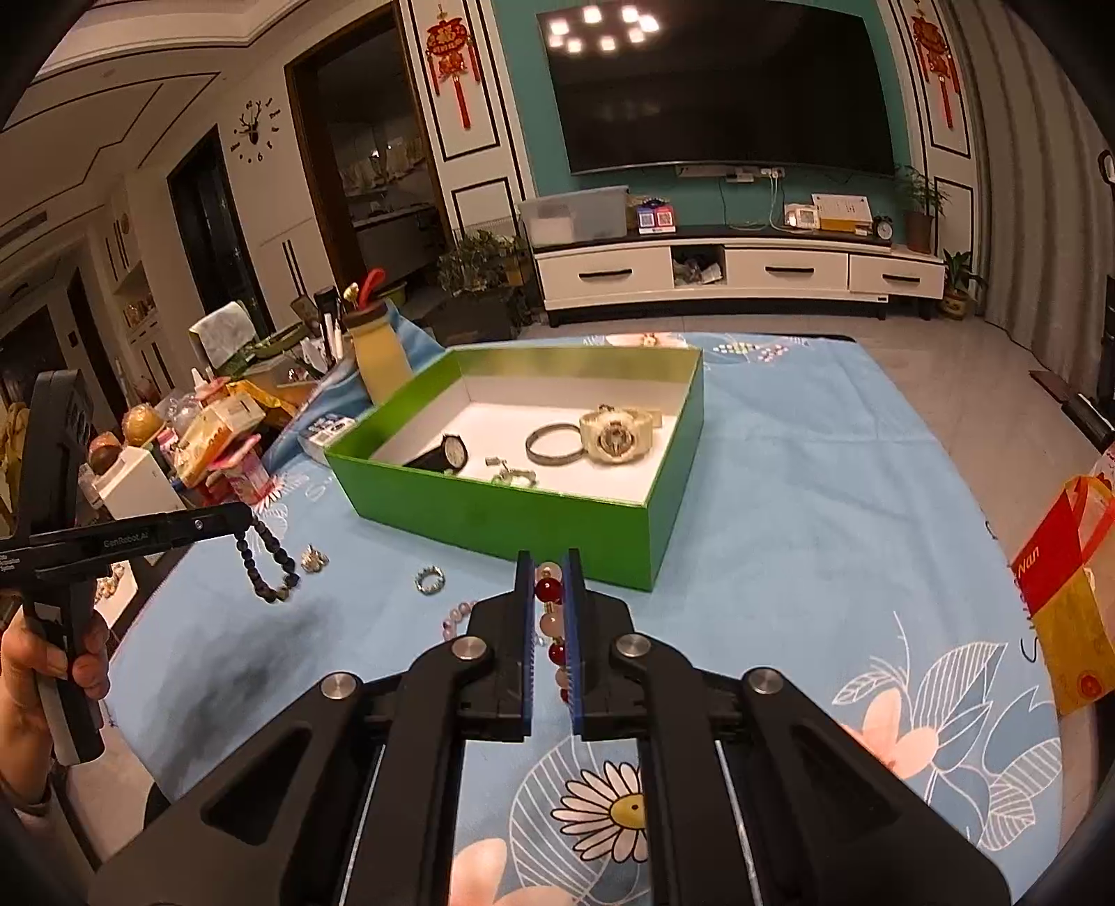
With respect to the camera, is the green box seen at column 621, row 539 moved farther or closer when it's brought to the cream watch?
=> Farther
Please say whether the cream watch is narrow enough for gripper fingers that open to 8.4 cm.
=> Yes
